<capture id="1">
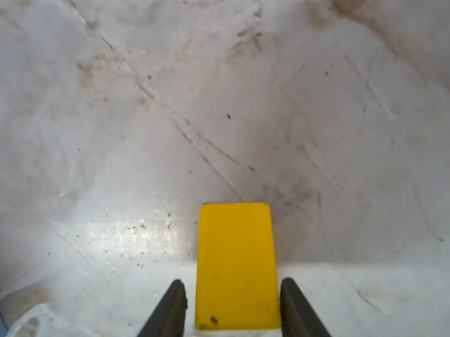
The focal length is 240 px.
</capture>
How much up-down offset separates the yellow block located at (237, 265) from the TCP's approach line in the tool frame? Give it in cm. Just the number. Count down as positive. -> -1.3
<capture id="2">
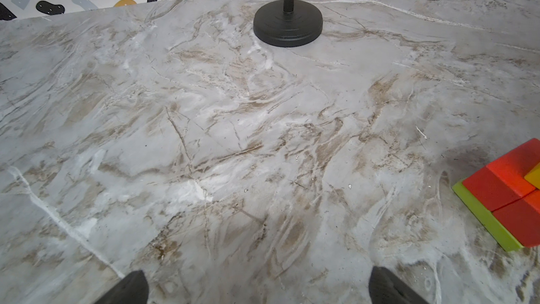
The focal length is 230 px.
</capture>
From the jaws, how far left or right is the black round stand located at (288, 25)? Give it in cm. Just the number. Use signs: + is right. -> 4.9
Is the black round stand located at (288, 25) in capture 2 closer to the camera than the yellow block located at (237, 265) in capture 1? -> No
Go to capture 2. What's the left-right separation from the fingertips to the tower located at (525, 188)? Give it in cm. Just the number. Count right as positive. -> 20.2
